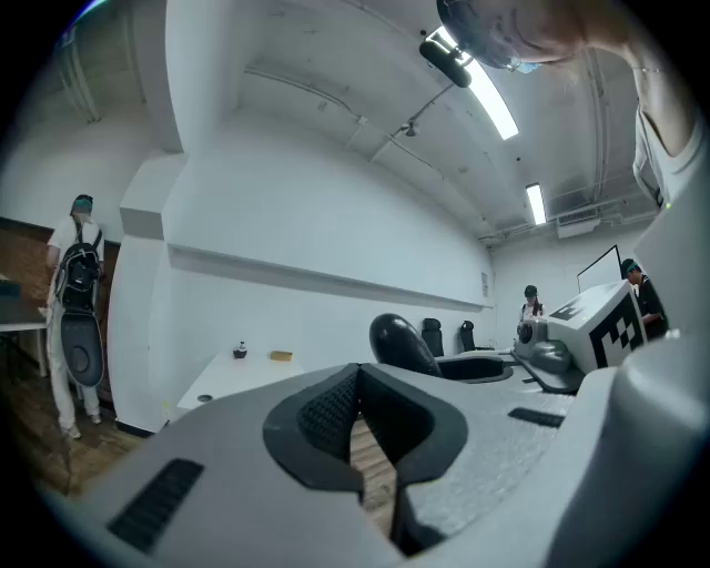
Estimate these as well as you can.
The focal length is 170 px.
From where this photo was taken, how far away is the spot at (286, 366)? (in metres) Roughly is fine. Leave out the unit.
1.1
How far is the spot at (387, 181) from the eggplant at (398, 342)? (in metres) Roughly is fine. Leave out the unit.
2.6
Tell me the distance from the viewpoint to the spot at (387, 181). (in metres) Roughly is fine. Leave out the unit.
2.2
For this photo, is the spot at (510, 307) or the eggplant at (398, 342) closer to the camera?
eggplant at (398, 342)
Guess how far the spot at (246, 243) is from the lens. (in metres) Roughly is fine. Leave out the unit.
1.2
